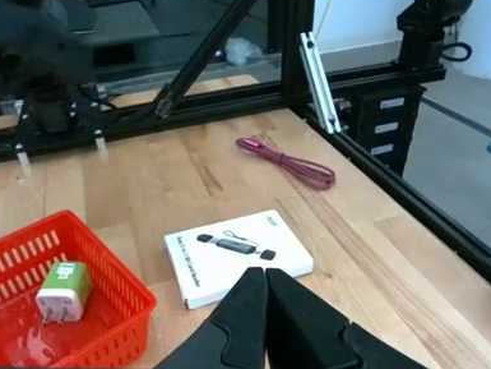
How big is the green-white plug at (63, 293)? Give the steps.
Actual span ~ 5.0 cm
Endpoints: (63, 261), (63, 322)
Span in the image = 322 - 261 = 61 px
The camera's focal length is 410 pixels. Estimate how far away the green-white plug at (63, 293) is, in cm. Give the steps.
Depth = focal length * actual span / span in the image = 410 * 5.0 / 61 = 33.6 cm
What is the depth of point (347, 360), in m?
0.060
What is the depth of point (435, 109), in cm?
224.6
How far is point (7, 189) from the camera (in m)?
0.519
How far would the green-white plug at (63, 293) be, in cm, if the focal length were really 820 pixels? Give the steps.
Depth = focal length * actual span / span in the image = 820 * 5.0 / 61 = 67.2 cm
